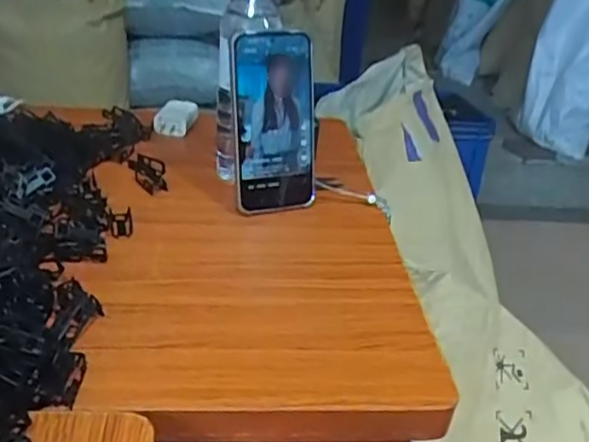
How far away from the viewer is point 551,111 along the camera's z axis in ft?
7.174

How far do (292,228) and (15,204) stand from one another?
249mm

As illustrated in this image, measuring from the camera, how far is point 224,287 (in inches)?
19.93

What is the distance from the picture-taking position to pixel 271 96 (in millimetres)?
597

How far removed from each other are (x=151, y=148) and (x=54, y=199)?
0.509ft

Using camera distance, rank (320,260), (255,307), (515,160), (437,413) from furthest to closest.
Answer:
1. (515,160)
2. (320,260)
3. (255,307)
4. (437,413)

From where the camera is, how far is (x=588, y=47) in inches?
80.44

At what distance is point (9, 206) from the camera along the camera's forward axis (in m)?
0.539

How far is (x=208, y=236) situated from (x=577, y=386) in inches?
21.83

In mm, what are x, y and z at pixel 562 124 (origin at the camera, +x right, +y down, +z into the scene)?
(939, -340, 2232)

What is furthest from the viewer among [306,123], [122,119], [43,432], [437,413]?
[122,119]

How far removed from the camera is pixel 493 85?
8.697 ft

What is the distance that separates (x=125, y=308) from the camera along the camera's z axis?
0.469 m

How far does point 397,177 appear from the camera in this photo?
113.7 cm

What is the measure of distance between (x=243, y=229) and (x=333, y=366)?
0.185 metres

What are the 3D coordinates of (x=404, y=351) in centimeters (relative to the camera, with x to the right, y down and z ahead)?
(8.0, 9.4, 45.6)

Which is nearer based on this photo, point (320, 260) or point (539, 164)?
point (320, 260)

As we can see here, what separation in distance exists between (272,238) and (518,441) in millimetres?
428

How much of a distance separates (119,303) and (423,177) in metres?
0.792

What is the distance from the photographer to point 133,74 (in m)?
1.887

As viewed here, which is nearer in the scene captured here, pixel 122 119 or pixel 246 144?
pixel 246 144

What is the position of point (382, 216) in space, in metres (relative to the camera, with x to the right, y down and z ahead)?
(0.086, -0.005, 0.620)

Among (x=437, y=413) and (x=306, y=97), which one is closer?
(x=437, y=413)
